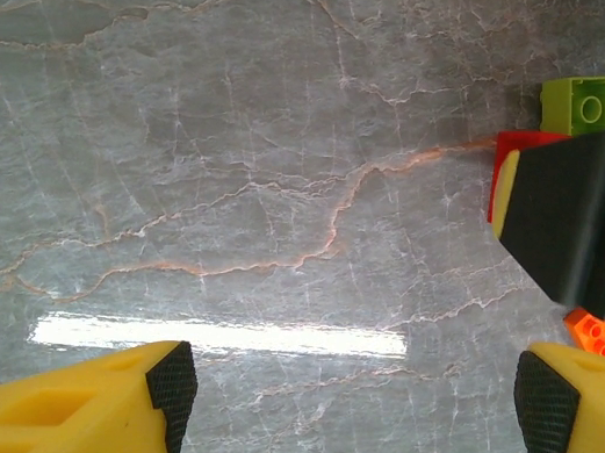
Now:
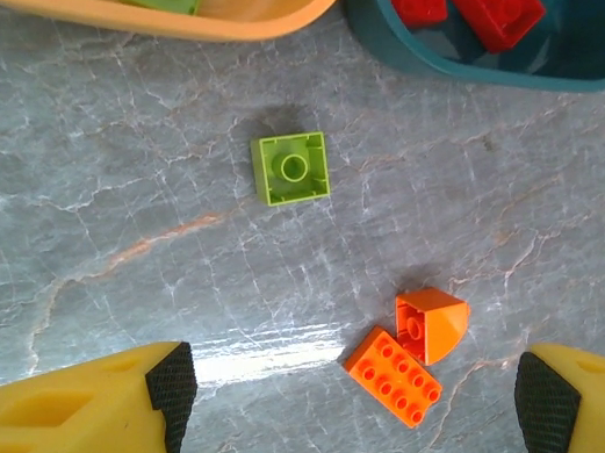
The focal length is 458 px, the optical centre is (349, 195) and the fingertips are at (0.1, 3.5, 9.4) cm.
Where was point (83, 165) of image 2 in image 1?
[409, 64]
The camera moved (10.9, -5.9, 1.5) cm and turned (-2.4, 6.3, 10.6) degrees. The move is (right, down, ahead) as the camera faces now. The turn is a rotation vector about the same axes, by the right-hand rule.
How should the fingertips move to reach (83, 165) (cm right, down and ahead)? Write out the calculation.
In image 1: (409, 64)
Lens distortion: small
Without the rotation = (409, 64) rotated by (2.4, -6.3, -10.6) degrees = (332, 40)
Shift in x = 332 - 83 = 249 px
Pixels from centre = 332 - 349 = -17 px
Depth = (focal length * move right - pixels from centre * move ahead) / shift = (458 * 10.9 - (-17) * 1.5) / 249 = (4992.2 - (-25.5)) / 249 = 5017.7 / 249 = 20.2 cm
Right of the camera ≈ -11.9 cm
Down from the camera ≈ -1.3 cm
From the fingertips = (right, down, depth) - fingertips = (-11.9, -1.3, 20.2) - (0.1, 3.5, 9.4) = (-12.0, -4.8, 10.8) cm
Between the fingers? no
